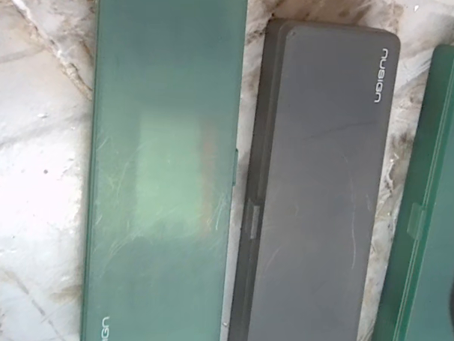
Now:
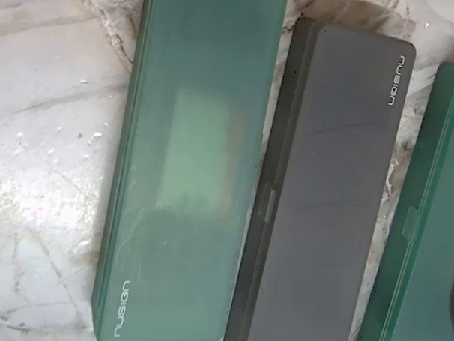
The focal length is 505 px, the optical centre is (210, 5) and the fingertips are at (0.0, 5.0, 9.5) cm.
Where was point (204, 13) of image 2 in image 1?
[158, 32]
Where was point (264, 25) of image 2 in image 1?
[225, 36]
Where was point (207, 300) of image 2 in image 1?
[196, 323]
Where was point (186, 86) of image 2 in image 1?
[149, 110]
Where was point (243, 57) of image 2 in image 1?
[207, 72]
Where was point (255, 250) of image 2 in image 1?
[245, 268]
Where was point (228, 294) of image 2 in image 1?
[221, 315]
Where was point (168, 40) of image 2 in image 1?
[120, 65]
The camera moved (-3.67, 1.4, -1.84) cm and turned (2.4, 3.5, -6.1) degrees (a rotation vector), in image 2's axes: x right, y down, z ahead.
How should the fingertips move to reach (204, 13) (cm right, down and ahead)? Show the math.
Match in image 1: (158, 32)
Lens distortion: small
Without the rotation = (158, 32) rotated by (-2.4, -3.5, 6.1) degrees = (123, 46)
Shift in x = 123 − 204 = -81 px
Pixels from centre = 123 − 210 = -87 px
Depth = (focal length × move right − pixels from centre × move ahead) / shift = (505 × (-3.67) − (-87) × (-1.84)) / (-81) = (-1853.35 − 160.08) / (-81) = -2013.43 / (-81) = 24.9 cm
Right of the camera = (x − centre x) × depth / focal length = (204 − 210) × 24.9 / 505 = -0.3 cm
Down from the camera = (y − centre y) × depth / focal length = (13 − 5) × 24.9 / 505 = 0.4 cm
From the fingertips = (right, down, depth) − fingertips = (-0.3, 0.4, 24.9) − (0.0, 5.0, 9.5) = (-0.3, -4.6, 15.4) cm
Between the fingers? no
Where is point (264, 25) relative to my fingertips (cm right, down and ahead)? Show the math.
Match in image 1: (225, 36)
Lens distortion: small
Without the rotation = (225, 36) rotated by (-2.4, -3.5, 6.1) degrees = (190, 57)
Shift in x = 190 − 264 = -74 px
Pixels from centre = 190 − 210 = -20 px
Depth = (focal length × move right − pixels from centre × move ahead) / shift = (505 × (-3.67) − (-20) × (-1.84)) / (-74) = (-1853.35 − 36.8) / (-74) = -1890.15 / (-74) = 25.5 cm
Right of the camera = (x − centre x) × depth / focal length = (264 − 210) × 25.5 / 505 = 2.7 cm
Down from the camera = (y − centre y) × depth / focal length = (25 − 5) × 25.5 / 505 = 1.0 cm
From the fingertips = (right, down, depth) − fingertips = (2.7, 1.0, 25.5) − (0.0, 5.0, 9.5) = (2.7, -4.0, 16.0) cm
Between the fingers? no
